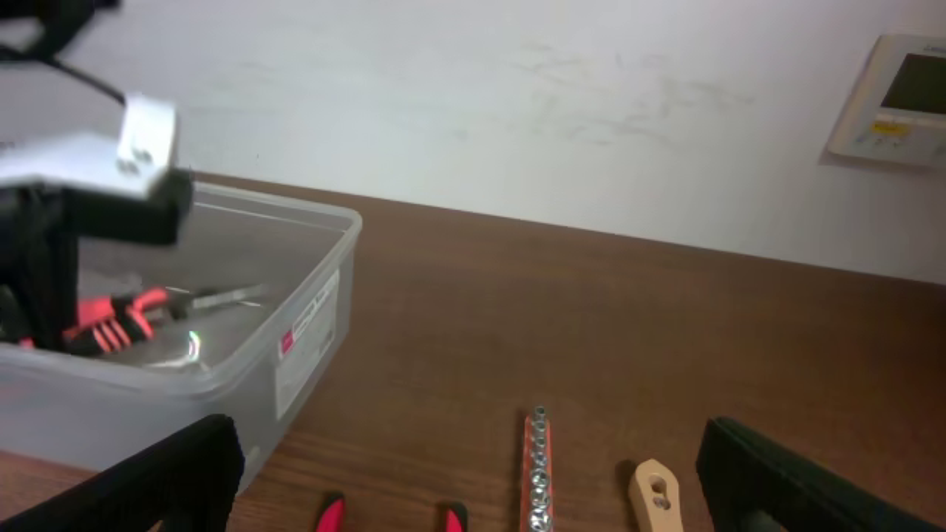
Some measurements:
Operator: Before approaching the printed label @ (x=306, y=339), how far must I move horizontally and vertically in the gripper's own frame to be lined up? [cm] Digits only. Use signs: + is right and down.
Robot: (-9.5, 8.4)
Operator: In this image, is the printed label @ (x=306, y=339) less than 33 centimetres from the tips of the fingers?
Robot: yes
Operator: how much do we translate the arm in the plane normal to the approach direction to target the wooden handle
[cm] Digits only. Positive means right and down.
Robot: (10.9, 16.6)
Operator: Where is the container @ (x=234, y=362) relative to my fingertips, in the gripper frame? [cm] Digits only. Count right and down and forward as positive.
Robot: (-10.2, 5.4, 9.8)
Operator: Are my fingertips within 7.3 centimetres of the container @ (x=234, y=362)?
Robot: no
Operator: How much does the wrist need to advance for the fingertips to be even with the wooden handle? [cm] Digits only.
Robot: 13.0
